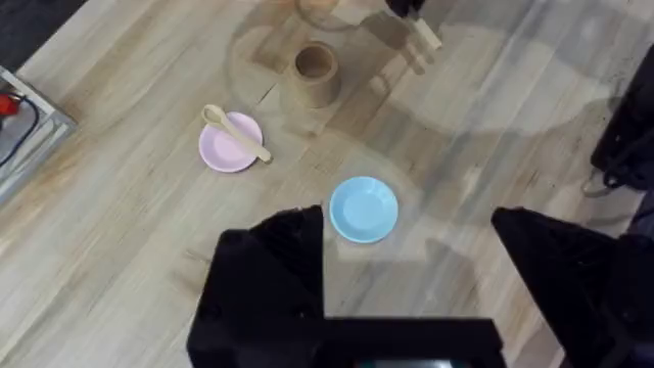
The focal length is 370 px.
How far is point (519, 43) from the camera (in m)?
0.493
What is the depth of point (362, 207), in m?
0.438
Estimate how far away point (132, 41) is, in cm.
52.2
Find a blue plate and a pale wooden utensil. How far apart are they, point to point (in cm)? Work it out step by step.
Blue plate: pixel (364, 200), depth ≈ 43.9 cm
Pale wooden utensil: pixel (215, 117), depth ≈ 46.8 cm
Gap in the image plane ≈ 21.2 cm
Depth gap = 46.8 - 43.9 = 2.9 cm
Straight-line distance = √(gap in the image plane² + depth gap²) = √(21.2² + 2.9²) = 21.4 cm
